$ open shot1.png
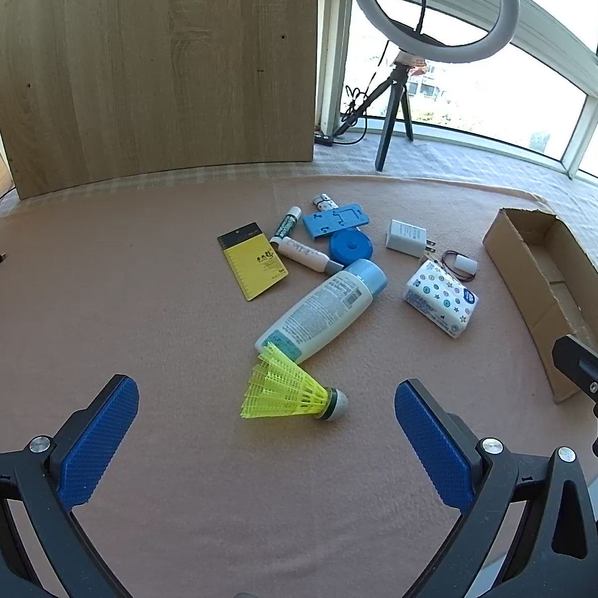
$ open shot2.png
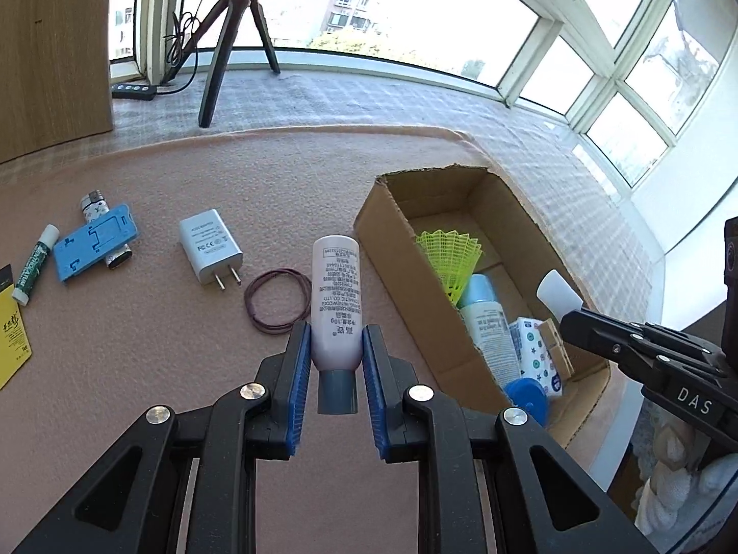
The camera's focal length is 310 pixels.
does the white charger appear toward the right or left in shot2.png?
Left.
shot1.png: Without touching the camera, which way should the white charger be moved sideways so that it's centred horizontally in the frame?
Left.
